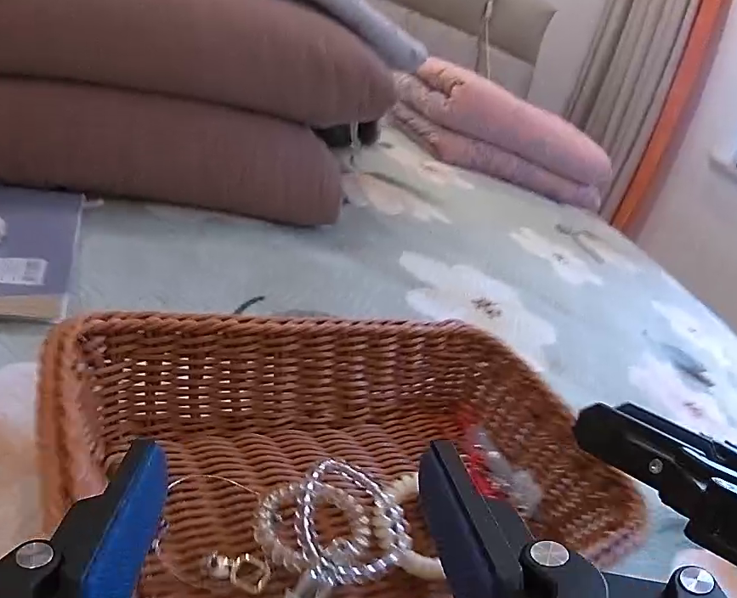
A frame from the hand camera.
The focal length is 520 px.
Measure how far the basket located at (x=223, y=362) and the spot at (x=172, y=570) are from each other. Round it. 11 centimetres
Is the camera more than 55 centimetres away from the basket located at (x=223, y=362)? no
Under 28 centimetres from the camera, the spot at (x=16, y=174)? no
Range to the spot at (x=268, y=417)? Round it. 28 centimetres
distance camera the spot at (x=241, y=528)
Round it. 21 centimetres
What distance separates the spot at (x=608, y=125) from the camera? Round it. 201 centimetres
